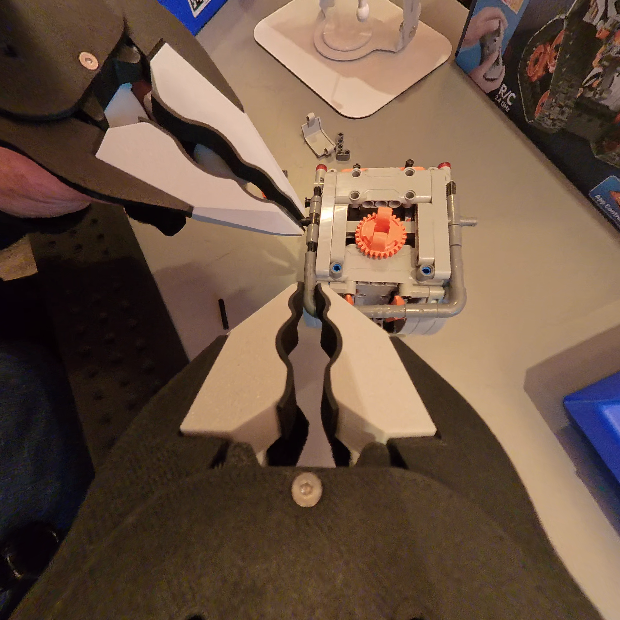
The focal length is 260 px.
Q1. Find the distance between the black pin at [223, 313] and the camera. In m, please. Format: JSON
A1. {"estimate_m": 0.252}

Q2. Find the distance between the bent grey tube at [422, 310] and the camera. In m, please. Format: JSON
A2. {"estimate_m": 0.136}

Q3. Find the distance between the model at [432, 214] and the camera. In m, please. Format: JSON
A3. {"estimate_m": 0.146}

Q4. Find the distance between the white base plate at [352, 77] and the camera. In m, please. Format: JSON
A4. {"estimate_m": 0.318}

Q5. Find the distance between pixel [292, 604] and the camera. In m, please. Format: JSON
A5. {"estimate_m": 0.037}

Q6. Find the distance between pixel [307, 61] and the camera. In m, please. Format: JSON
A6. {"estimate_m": 0.332}

